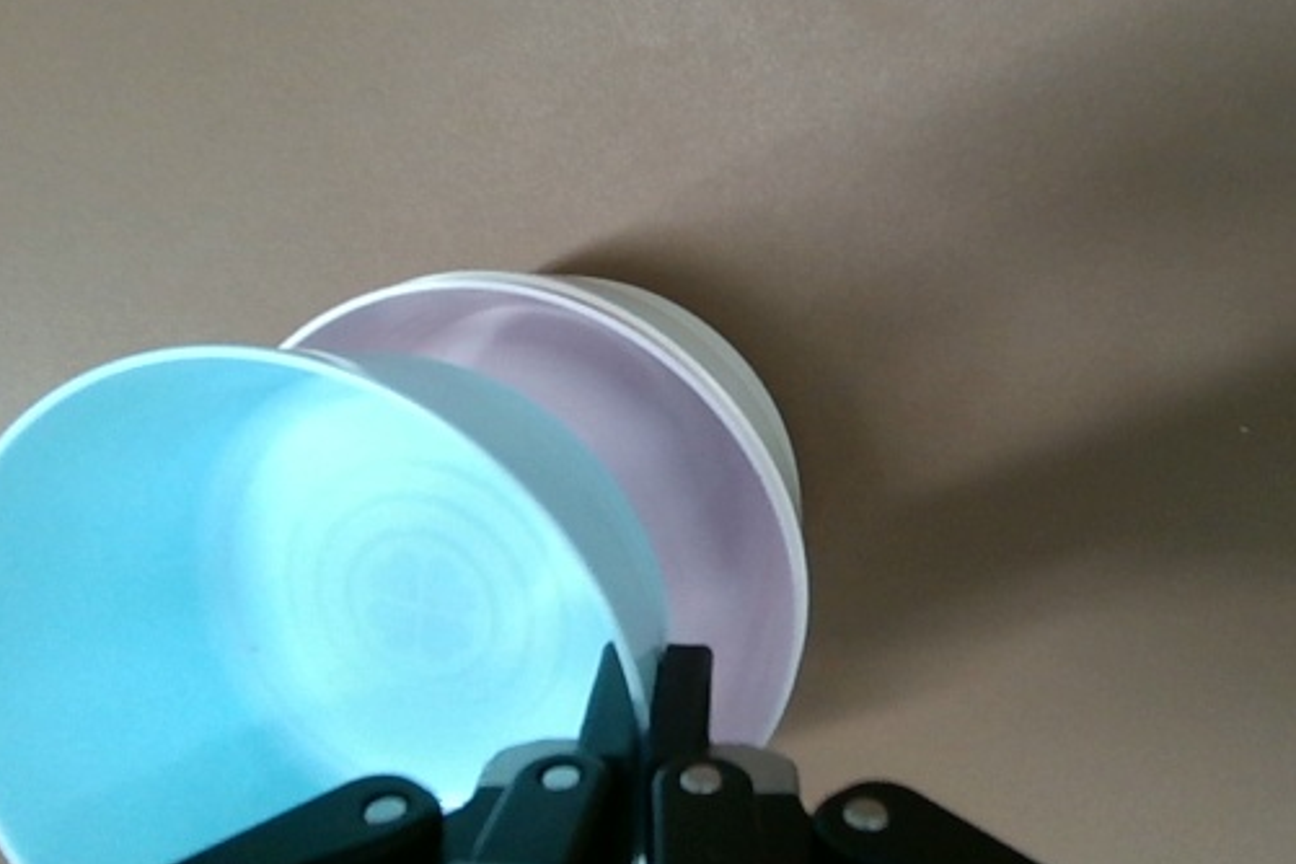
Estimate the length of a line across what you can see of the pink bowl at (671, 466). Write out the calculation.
True size ≈ 11.1 cm
Edges: (432, 277), (808, 617)
Size in pixels = √((808 − 432)² + (617 − 277)²) = 507 px
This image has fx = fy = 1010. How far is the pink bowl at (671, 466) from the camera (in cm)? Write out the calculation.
Distance from the camera = focal length × true size / size in pixels = 1010 × 11.1 / 507 = 22.1 cm
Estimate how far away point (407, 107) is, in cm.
23.2
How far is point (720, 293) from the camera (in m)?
0.222
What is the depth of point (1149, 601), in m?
0.212
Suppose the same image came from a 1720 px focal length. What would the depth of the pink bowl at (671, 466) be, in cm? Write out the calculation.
Distance from the camera = focal length × true size / size in pixels = 1720 × 11.1 / 507 = 37.7 cm
